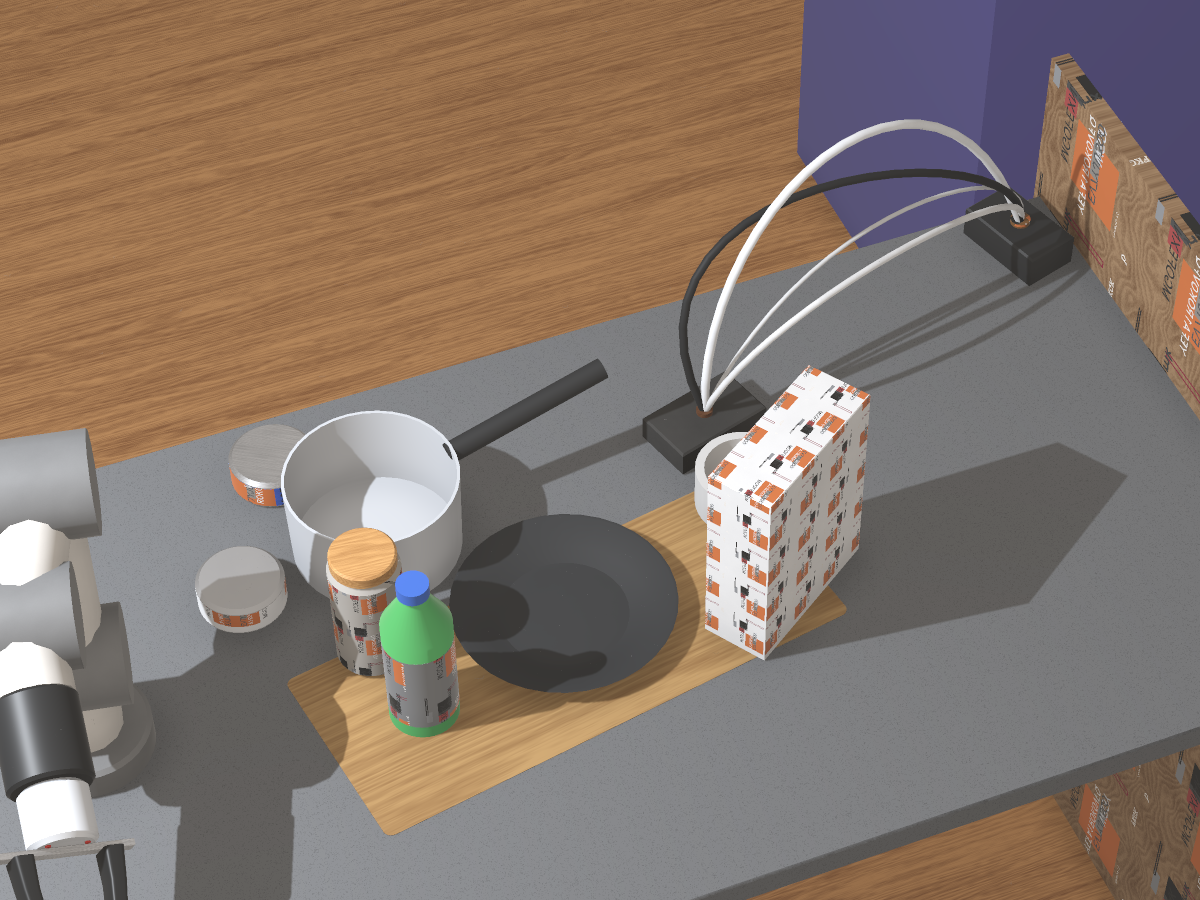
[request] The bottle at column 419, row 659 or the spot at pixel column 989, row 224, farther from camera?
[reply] The spot at pixel column 989, row 224.
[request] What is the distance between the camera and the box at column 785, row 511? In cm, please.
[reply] 261 centimeters.
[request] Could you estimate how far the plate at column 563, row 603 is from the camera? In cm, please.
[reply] 278 centimeters.
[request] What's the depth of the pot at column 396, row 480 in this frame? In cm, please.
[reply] 289 centimeters.
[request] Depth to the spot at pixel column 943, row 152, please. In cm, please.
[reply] 387 centimeters.
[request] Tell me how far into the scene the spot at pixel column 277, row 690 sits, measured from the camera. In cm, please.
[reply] 272 centimeters.
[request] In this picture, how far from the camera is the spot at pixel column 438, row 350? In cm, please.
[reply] 417 centimeters.
